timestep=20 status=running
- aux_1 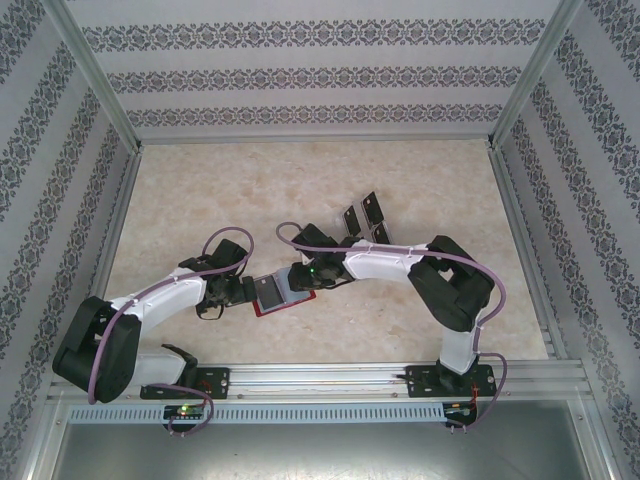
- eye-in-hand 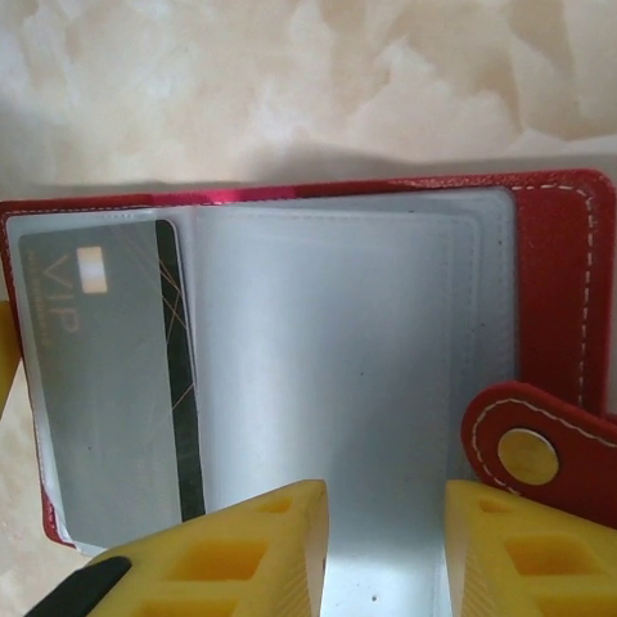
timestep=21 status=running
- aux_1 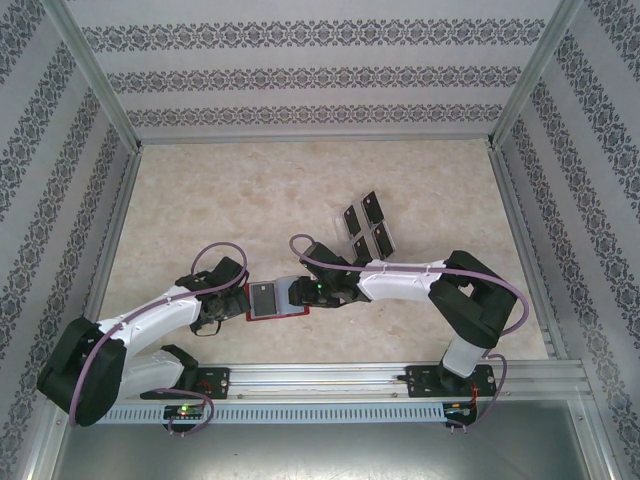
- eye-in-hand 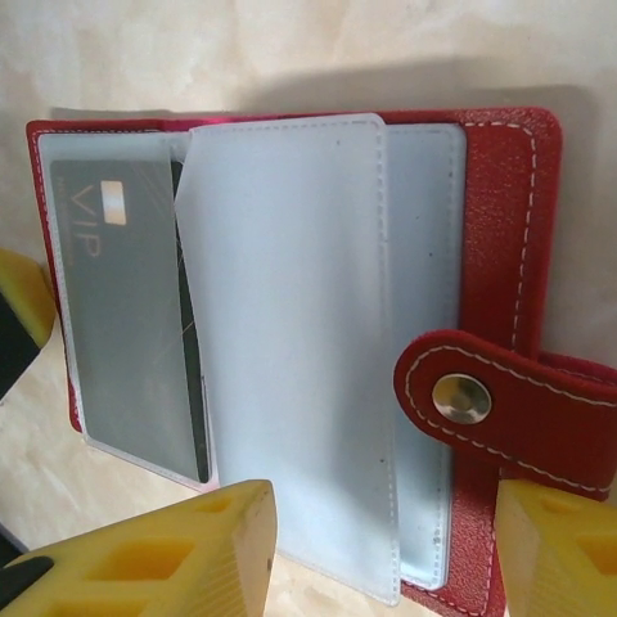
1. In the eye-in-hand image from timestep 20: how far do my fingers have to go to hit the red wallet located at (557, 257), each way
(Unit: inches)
Reaching the red wallet located at (557, 257) means the fingers travel 1.1 inches right, 1.8 inches up and 0.4 inches forward.
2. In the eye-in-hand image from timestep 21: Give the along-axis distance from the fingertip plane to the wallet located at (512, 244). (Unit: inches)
The wallet located at (512, 244) lies ahead of the gripper tips, along the gripper axis, by 0.5 inches.
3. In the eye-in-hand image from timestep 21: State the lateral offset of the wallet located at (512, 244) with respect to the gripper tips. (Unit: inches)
Taken left-right from the claw, the wallet located at (512, 244) is located 0.8 inches right.
